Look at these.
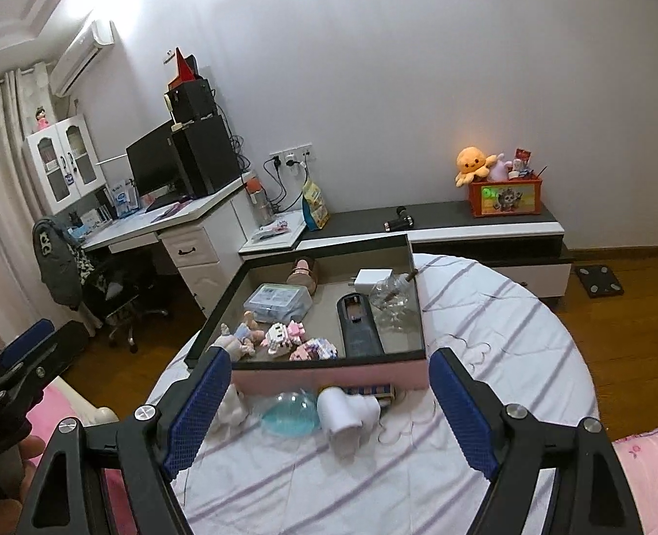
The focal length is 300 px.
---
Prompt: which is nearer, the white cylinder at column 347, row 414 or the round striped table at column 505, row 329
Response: The white cylinder

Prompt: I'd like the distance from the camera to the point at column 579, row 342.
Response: 90.2 centimetres

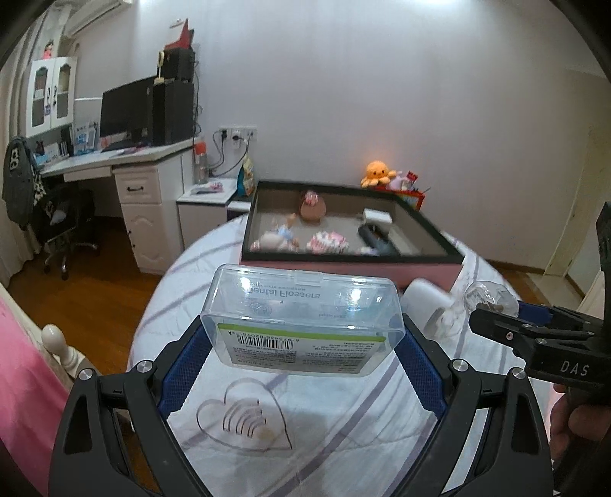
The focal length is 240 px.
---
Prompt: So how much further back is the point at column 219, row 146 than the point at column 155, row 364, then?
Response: 127.2 centimetres

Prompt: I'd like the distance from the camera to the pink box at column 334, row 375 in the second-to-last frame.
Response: 28.4 centimetres

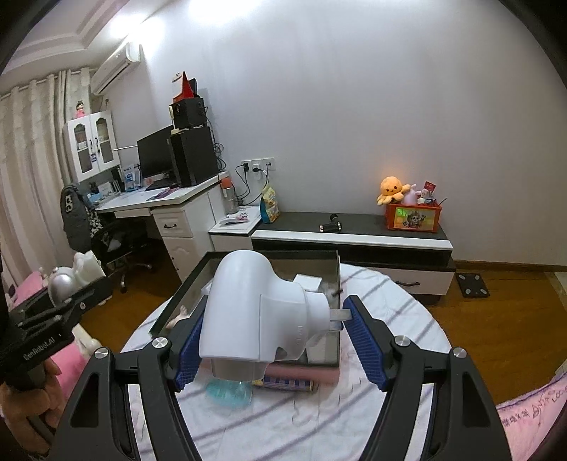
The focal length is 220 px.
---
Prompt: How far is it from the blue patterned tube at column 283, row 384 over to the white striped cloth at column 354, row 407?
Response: 9.6 centimetres

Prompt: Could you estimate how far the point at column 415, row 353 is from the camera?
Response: 6.1 centimetres

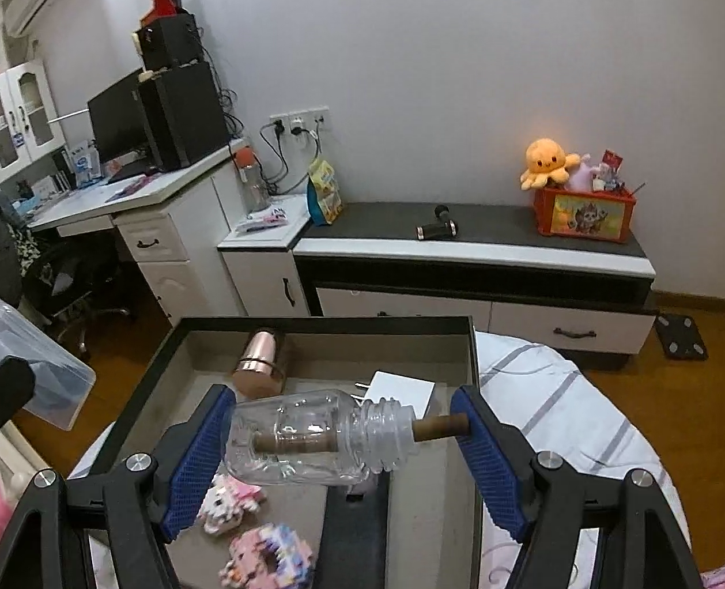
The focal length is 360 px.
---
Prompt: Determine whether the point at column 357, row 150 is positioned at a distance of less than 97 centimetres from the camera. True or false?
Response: False

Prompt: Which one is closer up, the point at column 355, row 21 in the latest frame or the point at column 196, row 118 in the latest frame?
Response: The point at column 355, row 21 in the latest frame

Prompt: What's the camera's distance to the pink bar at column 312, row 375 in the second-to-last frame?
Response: 22.7 centimetres

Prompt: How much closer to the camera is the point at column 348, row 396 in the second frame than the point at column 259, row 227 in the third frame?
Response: 121.5 centimetres

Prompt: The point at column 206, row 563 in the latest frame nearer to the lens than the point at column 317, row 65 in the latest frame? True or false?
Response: True

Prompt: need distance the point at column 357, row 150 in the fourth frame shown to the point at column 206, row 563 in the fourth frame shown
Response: 129.0 centimetres

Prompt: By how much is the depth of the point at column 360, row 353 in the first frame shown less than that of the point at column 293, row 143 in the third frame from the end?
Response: 100.9 centimetres

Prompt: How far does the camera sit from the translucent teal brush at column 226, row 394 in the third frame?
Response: 23.7 centimetres

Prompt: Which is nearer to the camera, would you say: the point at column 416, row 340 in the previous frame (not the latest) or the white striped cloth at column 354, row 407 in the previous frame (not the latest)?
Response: The white striped cloth at column 354, row 407 in the previous frame (not the latest)

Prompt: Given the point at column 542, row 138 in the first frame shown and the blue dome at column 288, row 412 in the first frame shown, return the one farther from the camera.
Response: The point at column 542, row 138 in the first frame shown

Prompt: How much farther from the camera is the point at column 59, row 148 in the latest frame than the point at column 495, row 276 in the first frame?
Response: 114.1 centimetres

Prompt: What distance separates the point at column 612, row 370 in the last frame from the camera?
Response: 101.5 centimetres

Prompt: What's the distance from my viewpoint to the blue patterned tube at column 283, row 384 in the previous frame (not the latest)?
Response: 23.4 centimetres

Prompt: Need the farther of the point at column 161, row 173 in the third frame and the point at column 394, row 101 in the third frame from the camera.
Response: The point at column 161, row 173 in the third frame

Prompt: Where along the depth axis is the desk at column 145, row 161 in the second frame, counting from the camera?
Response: 86.8 centimetres

